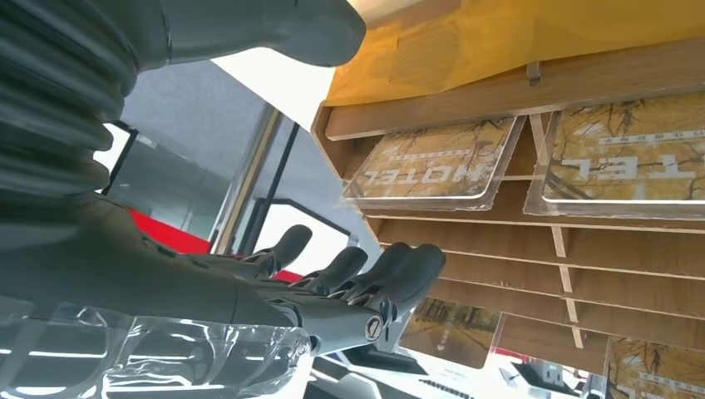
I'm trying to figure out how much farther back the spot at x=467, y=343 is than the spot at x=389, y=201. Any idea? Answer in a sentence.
Behind the spot at x=389, y=201, at a greater camera distance, sits the spot at x=467, y=343, by 81 millimeters.
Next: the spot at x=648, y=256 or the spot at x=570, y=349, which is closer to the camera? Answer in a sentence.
Of the spot at x=648, y=256 and the spot at x=570, y=349, the lower depth value goes to the spot at x=648, y=256.
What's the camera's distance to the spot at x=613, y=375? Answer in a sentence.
The camera is separated from the spot at x=613, y=375 by 148 millimeters.
